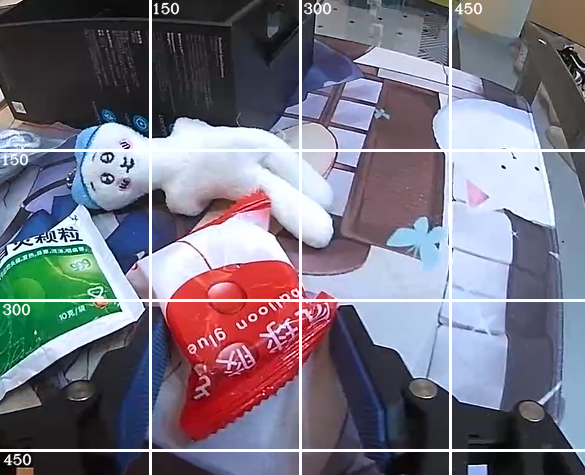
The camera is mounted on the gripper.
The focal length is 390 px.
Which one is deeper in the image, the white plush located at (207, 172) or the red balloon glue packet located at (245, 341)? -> the white plush
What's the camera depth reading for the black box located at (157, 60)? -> approx. 5.3 inches
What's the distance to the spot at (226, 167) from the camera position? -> approx. 5.6 inches
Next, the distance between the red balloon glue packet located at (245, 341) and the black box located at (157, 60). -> approx. 4.4 inches
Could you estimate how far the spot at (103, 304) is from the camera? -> approx. 4.5 inches
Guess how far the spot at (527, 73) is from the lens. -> approx. 11.0 inches
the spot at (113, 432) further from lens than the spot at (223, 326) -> nope
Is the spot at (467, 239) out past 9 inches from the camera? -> nope
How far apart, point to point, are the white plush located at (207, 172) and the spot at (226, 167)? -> approx. 0.3 inches
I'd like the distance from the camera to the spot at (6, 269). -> approx. 4.5 inches
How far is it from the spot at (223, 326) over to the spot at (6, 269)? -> approx. 3.5 inches
